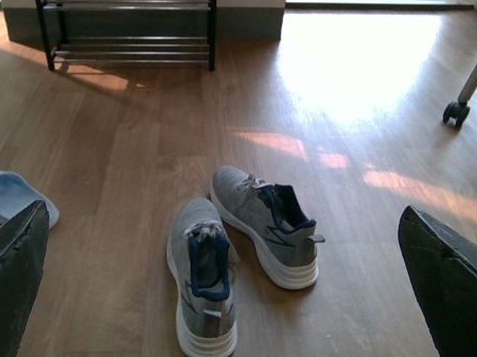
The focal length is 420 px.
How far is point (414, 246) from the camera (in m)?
0.092
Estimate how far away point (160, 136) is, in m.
0.985
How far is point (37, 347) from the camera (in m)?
0.577
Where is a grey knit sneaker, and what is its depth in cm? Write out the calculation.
Position in the image: (261, 209)
Edge pixels: (228, 166), (316, 278)
Apparent size = √((316 - 228)² + (278 - 166)²) = 142 px
Actual size ≈ 24.2 cm
Distance from the camera = focal length · actual size / apparent size = 420 · 24.2 / 142 = 71.6 cm
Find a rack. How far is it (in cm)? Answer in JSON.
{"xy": [77, 47], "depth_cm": 139.9}
